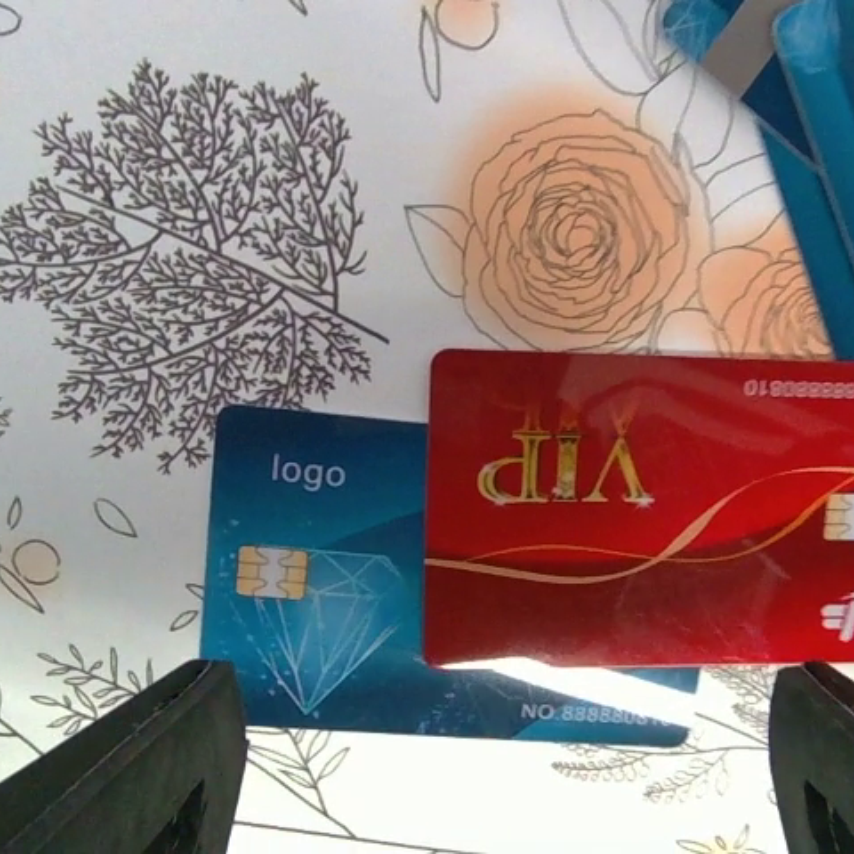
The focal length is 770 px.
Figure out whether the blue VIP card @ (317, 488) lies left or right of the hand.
I'd say left.
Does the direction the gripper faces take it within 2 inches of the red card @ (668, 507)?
Yes
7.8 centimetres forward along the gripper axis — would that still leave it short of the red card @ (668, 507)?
No
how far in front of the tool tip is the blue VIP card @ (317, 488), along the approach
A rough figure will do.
About 4 centimetres along the axis.
